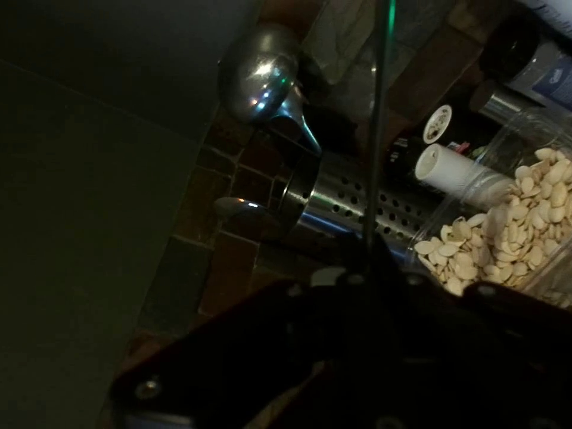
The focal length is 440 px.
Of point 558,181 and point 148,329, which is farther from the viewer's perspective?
point 148,329

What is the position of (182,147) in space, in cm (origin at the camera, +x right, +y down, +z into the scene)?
(-12.7, -8.2, 53.3)

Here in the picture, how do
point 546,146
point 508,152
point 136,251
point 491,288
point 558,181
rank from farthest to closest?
1. point 136,251
2. point 508,152
3. point 546,146
4. point 558,181
5. point 491,288

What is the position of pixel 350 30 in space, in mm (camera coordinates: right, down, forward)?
(58, -166, 397)

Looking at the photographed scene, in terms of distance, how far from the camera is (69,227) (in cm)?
42.5

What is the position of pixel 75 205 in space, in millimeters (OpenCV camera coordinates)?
(-213, -9, 440)

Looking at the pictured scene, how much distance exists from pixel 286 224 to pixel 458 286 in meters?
0.172

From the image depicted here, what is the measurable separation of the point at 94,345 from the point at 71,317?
0.107 ft

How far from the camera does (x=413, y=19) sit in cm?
38.2

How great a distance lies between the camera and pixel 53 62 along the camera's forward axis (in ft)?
1.600

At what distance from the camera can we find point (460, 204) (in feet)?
1.357

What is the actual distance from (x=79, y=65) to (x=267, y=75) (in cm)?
24.9

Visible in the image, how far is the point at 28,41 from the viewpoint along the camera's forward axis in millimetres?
472

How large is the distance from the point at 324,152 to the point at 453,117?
12.6 centimetres

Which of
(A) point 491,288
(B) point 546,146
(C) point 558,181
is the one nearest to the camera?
(A) point 491,288

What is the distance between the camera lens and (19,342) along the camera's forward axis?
1.175 ft

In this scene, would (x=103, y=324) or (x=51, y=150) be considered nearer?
(x=103, y=324)

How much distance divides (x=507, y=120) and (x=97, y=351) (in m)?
0.421

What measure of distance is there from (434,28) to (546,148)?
0.457 ft

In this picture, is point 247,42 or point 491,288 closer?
point 491,288

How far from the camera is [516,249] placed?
0.362 meters

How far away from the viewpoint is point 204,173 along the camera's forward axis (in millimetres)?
520

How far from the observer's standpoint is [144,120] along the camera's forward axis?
53.2 cm
